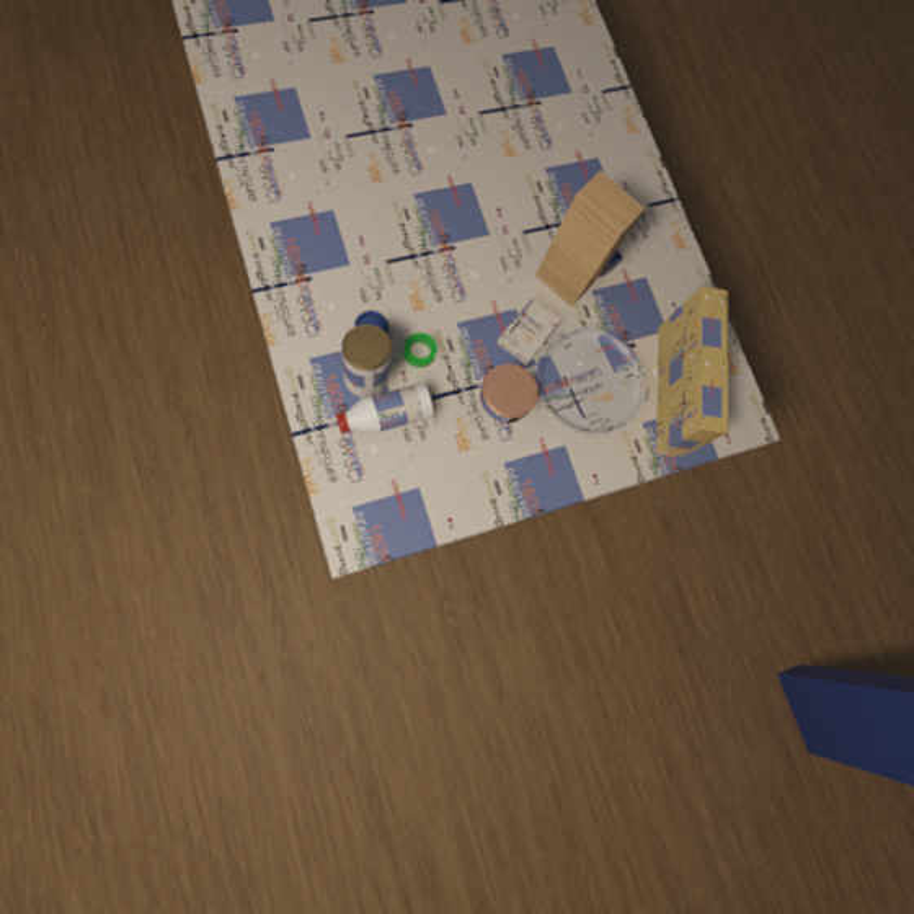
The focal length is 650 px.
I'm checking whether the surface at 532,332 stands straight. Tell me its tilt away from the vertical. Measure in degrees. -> 90
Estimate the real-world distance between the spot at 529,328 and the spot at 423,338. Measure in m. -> 0.17
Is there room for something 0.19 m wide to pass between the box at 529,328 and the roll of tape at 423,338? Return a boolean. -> false
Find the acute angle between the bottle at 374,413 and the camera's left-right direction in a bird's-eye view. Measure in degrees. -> 18
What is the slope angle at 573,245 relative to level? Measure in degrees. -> 90
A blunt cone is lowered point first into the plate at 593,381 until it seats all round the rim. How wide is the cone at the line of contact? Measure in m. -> 0.17
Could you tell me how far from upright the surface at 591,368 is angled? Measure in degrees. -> 90
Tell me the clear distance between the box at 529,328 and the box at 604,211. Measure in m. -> 0.04
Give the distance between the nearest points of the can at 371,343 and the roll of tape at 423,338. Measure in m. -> 0.03
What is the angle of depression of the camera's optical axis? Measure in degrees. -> 75
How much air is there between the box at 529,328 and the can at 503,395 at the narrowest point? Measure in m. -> 0.02
